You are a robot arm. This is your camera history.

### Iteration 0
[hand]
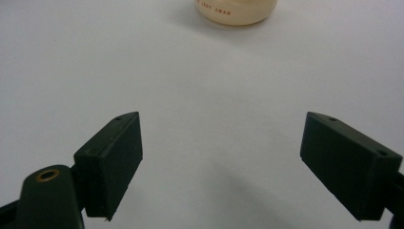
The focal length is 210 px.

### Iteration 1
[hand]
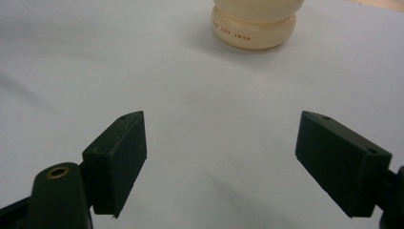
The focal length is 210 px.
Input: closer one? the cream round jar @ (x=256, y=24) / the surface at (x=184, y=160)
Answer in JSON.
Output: {"result": "surface at (x=184, y=160)"}
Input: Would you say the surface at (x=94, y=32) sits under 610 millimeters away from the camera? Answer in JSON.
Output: {"result": true}
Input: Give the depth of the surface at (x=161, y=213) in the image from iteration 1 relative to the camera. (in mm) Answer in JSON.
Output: {"result_mm": 141}
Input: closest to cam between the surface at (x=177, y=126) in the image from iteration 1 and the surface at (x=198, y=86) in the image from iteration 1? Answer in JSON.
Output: {"result": "surface at (x=177, y=126) in the image from iteration 1"}
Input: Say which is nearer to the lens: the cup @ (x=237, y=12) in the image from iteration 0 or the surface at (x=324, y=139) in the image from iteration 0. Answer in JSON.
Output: {"result": "surface at (x=324, y=139) in the image from iteration 0"}
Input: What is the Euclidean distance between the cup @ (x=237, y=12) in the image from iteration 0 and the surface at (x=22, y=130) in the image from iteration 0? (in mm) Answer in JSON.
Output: {"result_mm": 230}
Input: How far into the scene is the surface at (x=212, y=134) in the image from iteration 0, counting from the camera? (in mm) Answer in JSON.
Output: {"result_mm": 163}
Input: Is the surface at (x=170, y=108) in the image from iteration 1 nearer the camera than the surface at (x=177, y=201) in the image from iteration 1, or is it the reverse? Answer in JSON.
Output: {"result": "surface at (x=177, y=201) in the image from iteration 1"}
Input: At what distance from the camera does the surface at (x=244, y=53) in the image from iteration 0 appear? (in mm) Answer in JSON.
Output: {"result_mm": 218}
